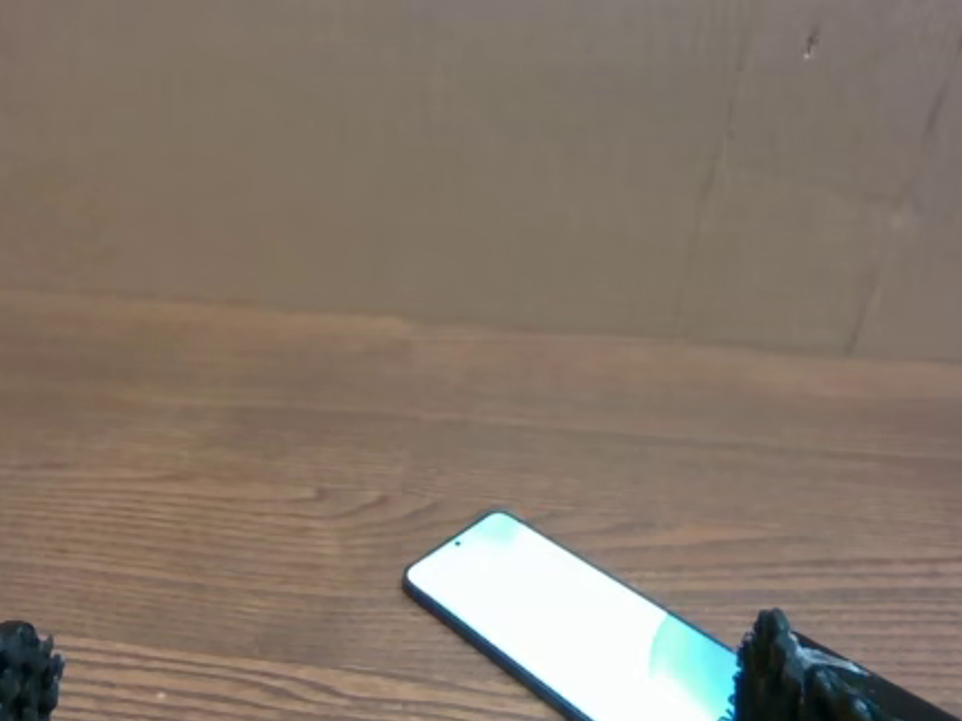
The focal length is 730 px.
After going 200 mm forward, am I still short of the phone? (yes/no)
No.
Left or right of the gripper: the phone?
Right.
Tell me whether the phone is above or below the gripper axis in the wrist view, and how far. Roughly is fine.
157 mm down.
